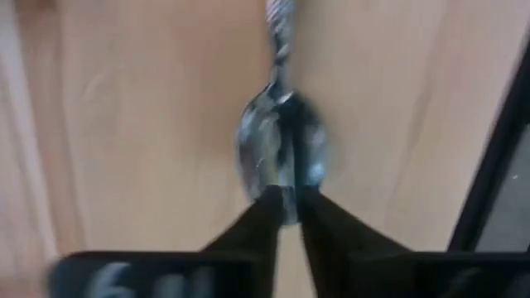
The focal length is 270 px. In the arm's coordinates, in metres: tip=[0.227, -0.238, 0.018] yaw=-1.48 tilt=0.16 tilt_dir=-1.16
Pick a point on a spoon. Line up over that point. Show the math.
Spoon: at (281, 153)
Going straight down, the gripper lands at: (283, 182)
Offset right in the image ≈ -0.001 m
Offset up in the image ≈ 0.014 m
Image right, in the arm's axes = (cos(yaw), sin(yaw)) = (cos(-1.48), sin(-1.48)) = (0.091, -0.996)
Image up, in the arm's axes = (-sin(yaw), cos(yaw)) = (0.996, 0.091)
Move = offset right × image right + offset up × image up = -0.001 × (0.091, -0.996) + 0.014 × (0.996, 0.091) = (0.014, 0.002) m
Target = tip + move = (0.227, -0.238) + (0.014, 0.002) = (0.241, -0.236) m
Length of the move = √(0.014² + 0.002²) = 0.014 m
Lined up to begin with (within 0.02 m)? 0.014 < 0.02, so yes
